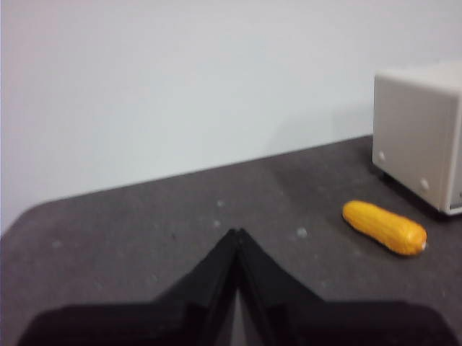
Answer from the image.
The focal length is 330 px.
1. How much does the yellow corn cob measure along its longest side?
12.8 centimetres
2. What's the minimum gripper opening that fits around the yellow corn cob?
4.4 centimetres
